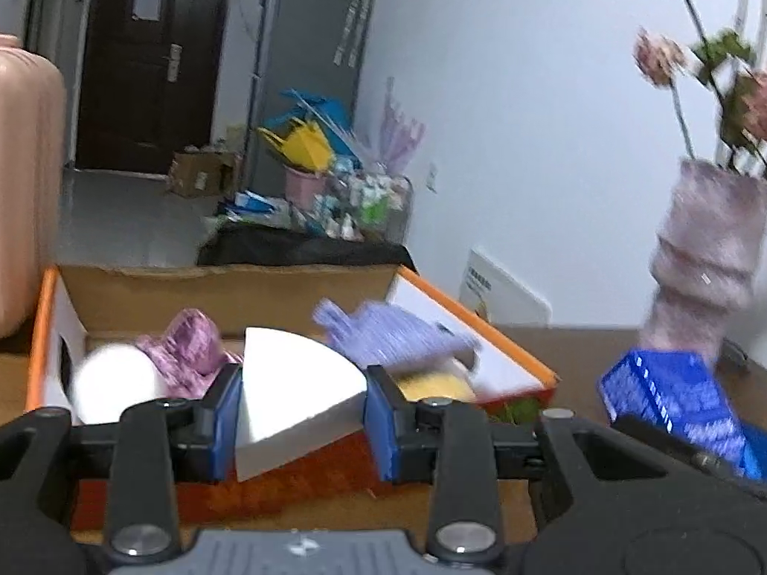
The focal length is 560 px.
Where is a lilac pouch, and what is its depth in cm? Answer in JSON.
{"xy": [384, 335], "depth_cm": 36.5}
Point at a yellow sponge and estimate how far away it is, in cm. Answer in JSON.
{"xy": [440, 383], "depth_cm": 35.3}
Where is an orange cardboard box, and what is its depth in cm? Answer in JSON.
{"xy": [40, 361], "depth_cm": 27.7}
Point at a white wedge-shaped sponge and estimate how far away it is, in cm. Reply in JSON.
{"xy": [289, 398], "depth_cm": 13.8}
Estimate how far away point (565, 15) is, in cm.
114.5
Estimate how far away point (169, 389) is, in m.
0.34
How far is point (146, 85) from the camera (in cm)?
438.2
